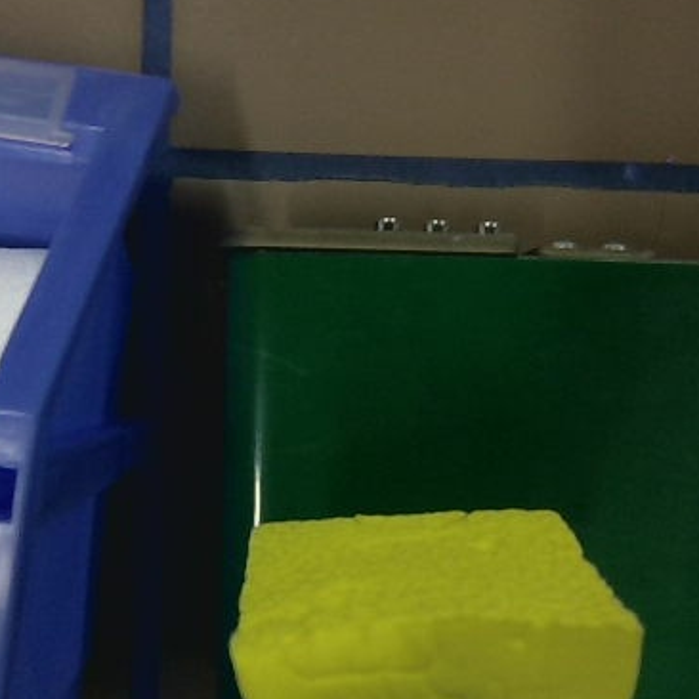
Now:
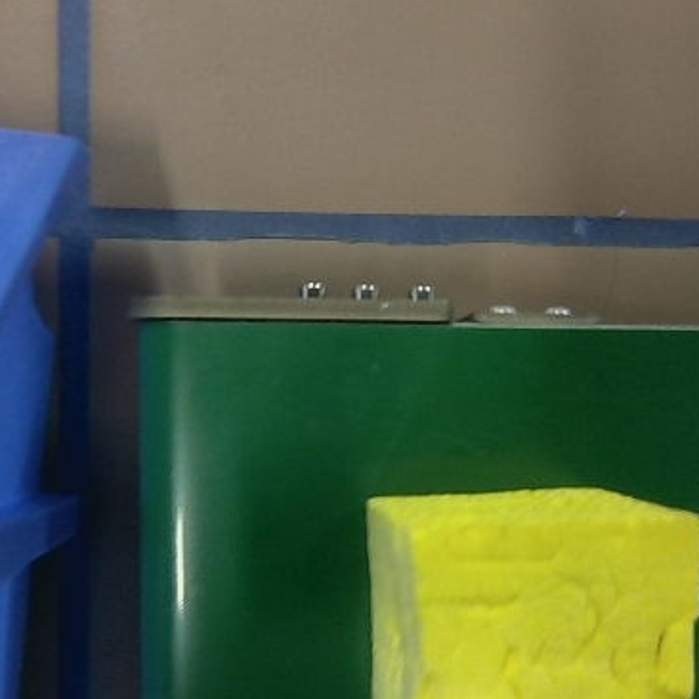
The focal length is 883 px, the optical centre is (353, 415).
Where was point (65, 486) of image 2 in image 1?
[145, 408]
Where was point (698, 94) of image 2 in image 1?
out of view
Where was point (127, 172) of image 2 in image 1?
[205, 115]
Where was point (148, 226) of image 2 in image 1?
[224, 166]
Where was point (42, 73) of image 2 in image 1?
[127, 20]
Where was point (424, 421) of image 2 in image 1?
[488, 346]
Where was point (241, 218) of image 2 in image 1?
[311, 160]
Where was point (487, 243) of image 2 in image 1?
[542, 187]
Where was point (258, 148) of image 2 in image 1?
[328, 93]
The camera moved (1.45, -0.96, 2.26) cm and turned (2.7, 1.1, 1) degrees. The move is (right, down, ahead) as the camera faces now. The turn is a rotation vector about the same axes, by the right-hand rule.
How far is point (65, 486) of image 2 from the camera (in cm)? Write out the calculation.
In image 1: (145, 408)
Lens distortion: small
Corrected for the turn = (145, 408) rotated by (-2.7, -1.1, -1) degrees = (127, 453)
Parallax in x = 127 − 65 = 62 px
Pixels from centre = 127 − 353 = -226 px
Depth = (focal length × move right − pixels from centre × move ahead) ÷ parallax = (883 × 1.45 − (-226) × 2.26) ÷ 62 = (1280.35 − (-510.76)) ÷ 62 = 1791.11 ÷ 62 = 28.9 cm
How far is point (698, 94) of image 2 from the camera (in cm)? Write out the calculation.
In image 1: out of view, so can't triangulate
Depth ≈ 29.0 cm
